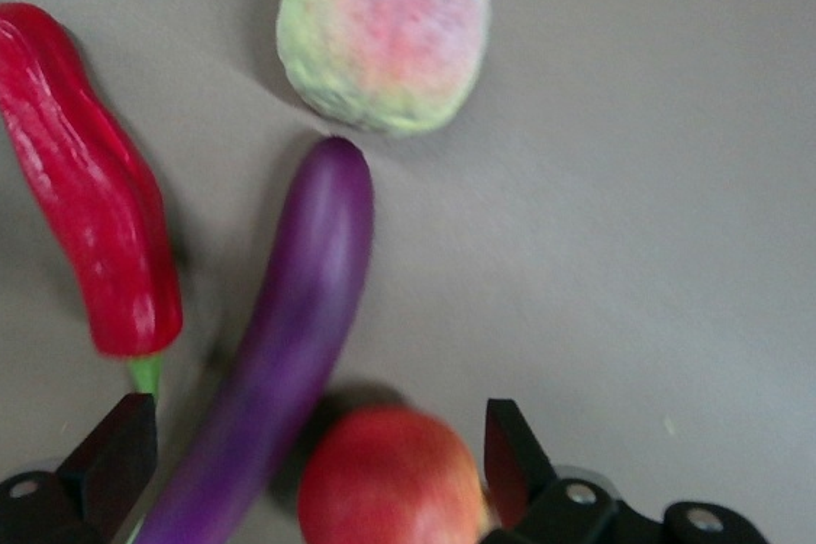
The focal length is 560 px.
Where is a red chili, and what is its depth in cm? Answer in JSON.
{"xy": [77, 183], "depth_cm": 18.7}
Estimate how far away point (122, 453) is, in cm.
12.9
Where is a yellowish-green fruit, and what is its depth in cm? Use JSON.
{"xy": [384, 31], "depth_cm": 17.2}
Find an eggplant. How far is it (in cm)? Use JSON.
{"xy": [302, 299], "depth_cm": 20.7}
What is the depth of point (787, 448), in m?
0.329
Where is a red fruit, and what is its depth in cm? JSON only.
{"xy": [389, 488], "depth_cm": 20.1}
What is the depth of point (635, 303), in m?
0.285
